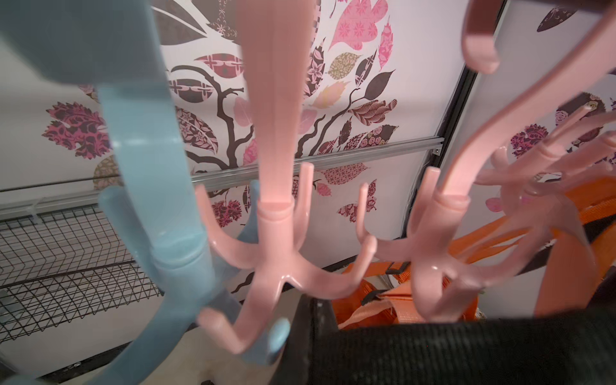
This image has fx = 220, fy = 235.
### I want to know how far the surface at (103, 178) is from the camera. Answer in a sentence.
From where the picture was taken, the surface at (103, 178) is about 38cm away.

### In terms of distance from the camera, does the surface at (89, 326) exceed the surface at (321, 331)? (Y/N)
Y

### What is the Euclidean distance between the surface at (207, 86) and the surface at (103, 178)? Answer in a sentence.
The distance of the surface at (207, 86) from the surface at (103, 178) is about 24cm.

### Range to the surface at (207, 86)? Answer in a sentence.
The camera's distance to the surface at (207, 86) comes out to 38cm.

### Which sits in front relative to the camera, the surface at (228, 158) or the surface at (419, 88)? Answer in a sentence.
In the comparison between the surface at (228, 158) and the surface at (419, 88), the closer to the camera is the surface at (228, 158).

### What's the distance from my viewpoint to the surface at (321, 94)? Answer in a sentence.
The surface at (321, 94) is at a depth of 49cm.

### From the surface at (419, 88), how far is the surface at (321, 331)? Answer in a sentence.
The surface at (321, 331) lies at a distance from the surface at (419, 88) of about 69cm.

